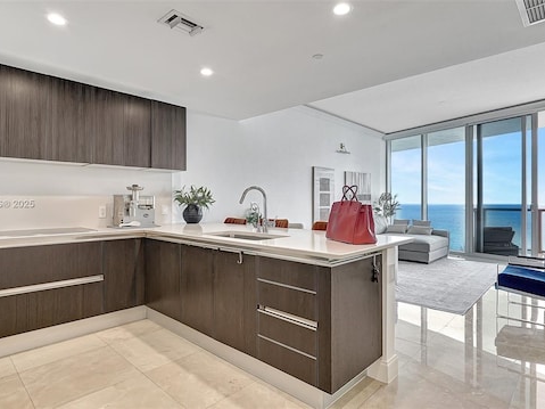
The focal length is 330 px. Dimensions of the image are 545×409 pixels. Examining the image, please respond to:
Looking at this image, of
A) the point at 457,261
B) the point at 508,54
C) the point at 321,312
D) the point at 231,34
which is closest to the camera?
the point at 321,312

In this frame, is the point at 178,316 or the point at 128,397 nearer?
the point at 128,397

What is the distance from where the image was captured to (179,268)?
277cm

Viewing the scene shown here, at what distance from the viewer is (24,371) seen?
2.21 m

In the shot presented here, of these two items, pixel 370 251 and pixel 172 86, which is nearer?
pixel 370 251

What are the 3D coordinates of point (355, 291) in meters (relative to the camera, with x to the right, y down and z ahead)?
(0.49, 0.51, 2.00)

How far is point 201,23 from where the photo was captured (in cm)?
218

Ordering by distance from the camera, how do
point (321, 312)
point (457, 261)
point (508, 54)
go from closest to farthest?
point (321, 312)
point (508, 54)
point (457, 261)

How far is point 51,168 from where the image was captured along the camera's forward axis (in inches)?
123

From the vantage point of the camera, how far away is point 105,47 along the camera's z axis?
2451mm

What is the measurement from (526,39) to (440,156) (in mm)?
5689

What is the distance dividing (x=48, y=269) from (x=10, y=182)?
0.97 metres

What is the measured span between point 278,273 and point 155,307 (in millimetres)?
1658

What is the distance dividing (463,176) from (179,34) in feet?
22.8

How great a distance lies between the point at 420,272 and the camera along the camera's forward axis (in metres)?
5.48

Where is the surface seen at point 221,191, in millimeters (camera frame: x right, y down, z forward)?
(-744, -179, 4721)

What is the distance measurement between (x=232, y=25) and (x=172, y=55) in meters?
0.68

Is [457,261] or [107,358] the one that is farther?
[457,261]

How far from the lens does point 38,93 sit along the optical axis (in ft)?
9.20

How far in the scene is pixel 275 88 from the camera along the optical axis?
11.4 feet

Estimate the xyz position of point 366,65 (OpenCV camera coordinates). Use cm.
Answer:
(81, -120, 292)

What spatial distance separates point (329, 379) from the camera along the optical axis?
1.81m

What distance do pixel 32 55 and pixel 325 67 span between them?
2.41 metres
